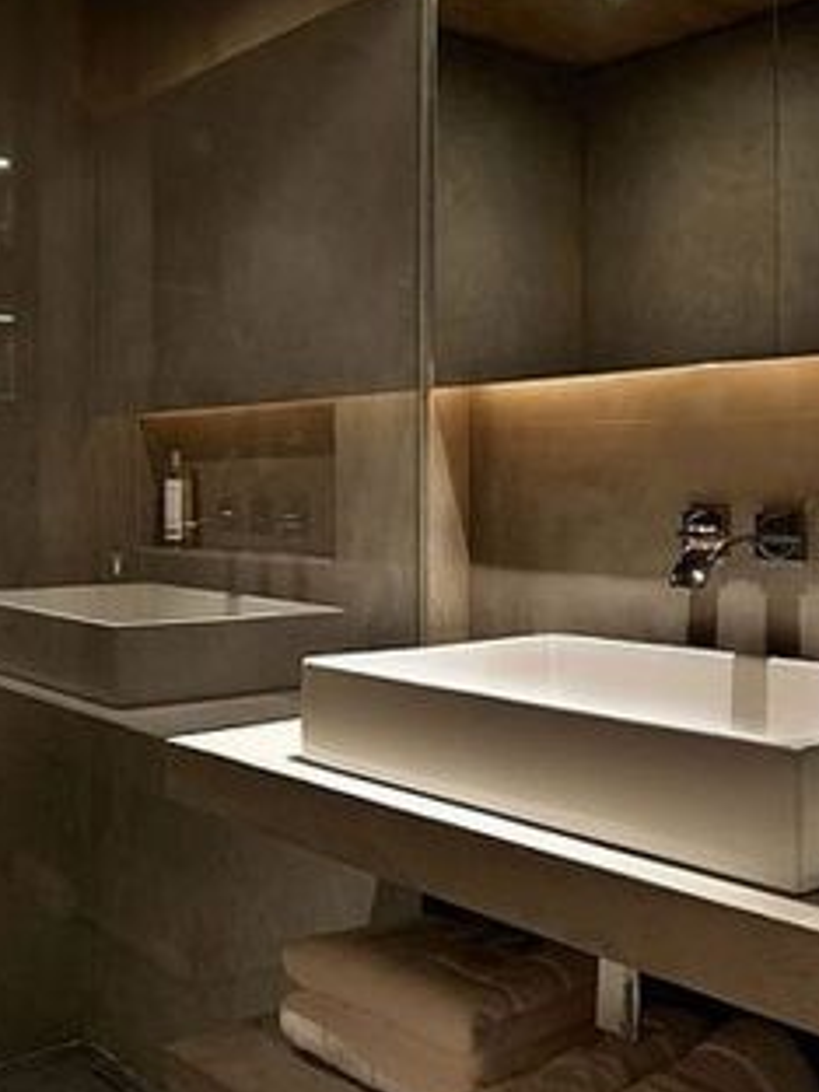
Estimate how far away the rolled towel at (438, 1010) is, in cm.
170.3
